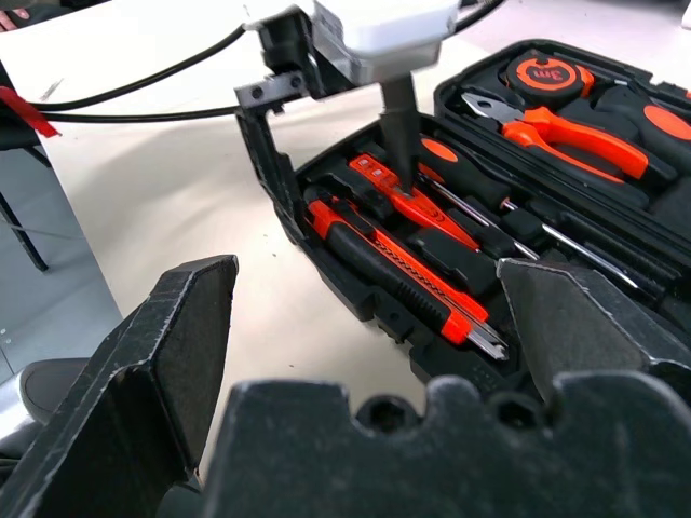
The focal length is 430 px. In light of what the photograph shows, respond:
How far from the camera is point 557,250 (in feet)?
0.777

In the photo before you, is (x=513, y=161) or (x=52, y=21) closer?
(x=513, y=161)

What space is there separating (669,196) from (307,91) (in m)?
0.217

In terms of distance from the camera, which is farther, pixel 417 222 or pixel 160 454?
pixel 417 222

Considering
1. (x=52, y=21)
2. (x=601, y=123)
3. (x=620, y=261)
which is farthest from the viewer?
(x=52, y=21)

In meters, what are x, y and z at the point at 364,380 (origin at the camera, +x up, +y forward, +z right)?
(-0.064, 0.222, 0.012)

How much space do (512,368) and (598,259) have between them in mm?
82

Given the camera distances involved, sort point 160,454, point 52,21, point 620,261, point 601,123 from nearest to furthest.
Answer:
point 160,454
point 620,261
point 601,123
point 52,21

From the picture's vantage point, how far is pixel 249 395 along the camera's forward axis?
0.051m

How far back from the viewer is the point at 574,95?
31.3cm

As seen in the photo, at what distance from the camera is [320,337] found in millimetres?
239

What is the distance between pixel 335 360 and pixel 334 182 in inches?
4.62

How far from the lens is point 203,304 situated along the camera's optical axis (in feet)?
0.251

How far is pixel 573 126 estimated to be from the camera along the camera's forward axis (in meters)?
0.285

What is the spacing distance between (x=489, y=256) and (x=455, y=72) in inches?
8.67

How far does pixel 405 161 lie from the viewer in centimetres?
25.3

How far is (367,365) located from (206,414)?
15.9 centimetres

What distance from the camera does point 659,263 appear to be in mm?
222

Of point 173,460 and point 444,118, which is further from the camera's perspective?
point 444,118

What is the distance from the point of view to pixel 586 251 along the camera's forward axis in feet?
0.764

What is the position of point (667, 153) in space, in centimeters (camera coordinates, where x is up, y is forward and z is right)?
(6.4, 26.6, 20.2)

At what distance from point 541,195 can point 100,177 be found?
1.046 ft

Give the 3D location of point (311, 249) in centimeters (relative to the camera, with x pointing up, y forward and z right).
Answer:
(0.4, 25.3, -1.7)
